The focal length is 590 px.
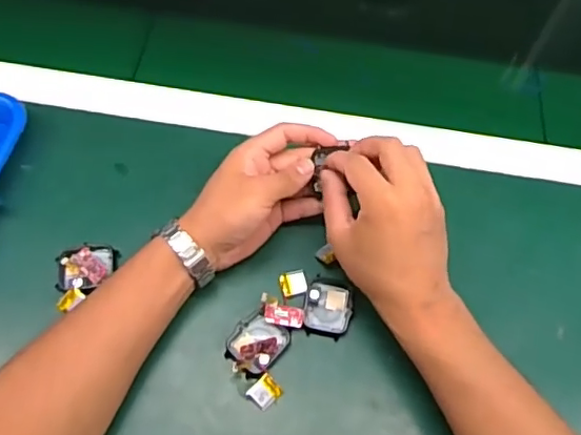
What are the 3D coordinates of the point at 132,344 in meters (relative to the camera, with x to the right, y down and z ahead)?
(-0.110, 0.088, 0.414)

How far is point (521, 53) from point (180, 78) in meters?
0.763

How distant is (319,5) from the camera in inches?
51.51

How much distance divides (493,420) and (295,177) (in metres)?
0.220

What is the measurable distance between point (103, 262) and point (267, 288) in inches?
5.24

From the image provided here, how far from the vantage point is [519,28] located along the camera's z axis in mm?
1131

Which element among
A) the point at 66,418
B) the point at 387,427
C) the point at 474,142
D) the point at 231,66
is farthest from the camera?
the point at 474,142

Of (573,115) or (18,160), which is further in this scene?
(573,115)

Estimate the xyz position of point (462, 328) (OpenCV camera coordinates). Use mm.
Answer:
(118, 76, 407)

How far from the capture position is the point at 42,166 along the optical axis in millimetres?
514

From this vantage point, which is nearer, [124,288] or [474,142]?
[124,288]

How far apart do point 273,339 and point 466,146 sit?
0.358m

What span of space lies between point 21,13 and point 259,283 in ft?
5.648

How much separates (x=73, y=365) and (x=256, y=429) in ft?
0.458

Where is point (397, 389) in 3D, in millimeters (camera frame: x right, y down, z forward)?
(80, 129, 448)

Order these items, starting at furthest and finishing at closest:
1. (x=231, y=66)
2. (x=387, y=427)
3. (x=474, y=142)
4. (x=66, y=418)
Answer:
(x=474, y=142), (x=231, y=66), (x=387, y=427), (x=66, y=418)

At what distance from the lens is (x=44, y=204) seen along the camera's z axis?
507mm

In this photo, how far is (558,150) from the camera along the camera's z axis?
60.6 centimetres

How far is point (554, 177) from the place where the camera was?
586mm

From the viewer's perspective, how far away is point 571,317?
481mm

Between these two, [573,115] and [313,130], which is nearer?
[313,130]

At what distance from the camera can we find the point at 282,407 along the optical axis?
44.4 cm

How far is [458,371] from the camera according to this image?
0.397m
